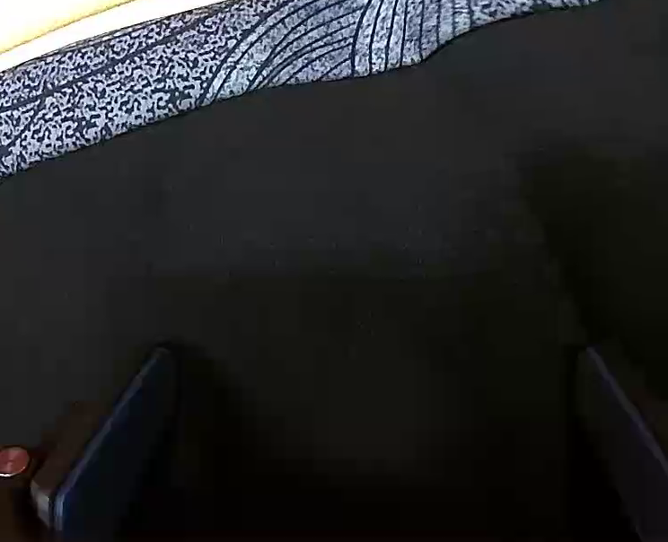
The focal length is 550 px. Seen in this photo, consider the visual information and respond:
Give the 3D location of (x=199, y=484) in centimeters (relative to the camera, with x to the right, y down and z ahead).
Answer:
(-2.9, 4.6, 10.9)

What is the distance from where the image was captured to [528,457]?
4.26 inches

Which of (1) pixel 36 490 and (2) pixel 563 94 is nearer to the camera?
(1) pixel 36 490

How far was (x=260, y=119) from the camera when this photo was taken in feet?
0.39

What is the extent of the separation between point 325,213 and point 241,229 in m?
0.02

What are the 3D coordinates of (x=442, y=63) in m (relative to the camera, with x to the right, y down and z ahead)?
(0.025, -0.048, 0.120)

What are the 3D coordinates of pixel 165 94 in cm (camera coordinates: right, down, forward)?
(-3.8, -3.8, 11.4)

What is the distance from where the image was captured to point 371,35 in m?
0.12

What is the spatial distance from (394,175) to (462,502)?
0.07m

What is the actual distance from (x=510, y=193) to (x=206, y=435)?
8.4 cm

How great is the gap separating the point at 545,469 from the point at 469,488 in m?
0.02

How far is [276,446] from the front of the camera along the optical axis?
0.11m

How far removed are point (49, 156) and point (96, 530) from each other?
0.08 meters

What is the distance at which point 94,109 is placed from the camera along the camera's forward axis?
4.44 inches

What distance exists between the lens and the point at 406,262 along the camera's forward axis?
4.54 inches

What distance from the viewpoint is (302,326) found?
0.11 m

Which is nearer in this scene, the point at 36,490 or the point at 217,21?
the point at 36,490

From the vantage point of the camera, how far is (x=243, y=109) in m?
0.12

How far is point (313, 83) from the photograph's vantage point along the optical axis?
0.390 ft

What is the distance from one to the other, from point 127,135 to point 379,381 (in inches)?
3.02
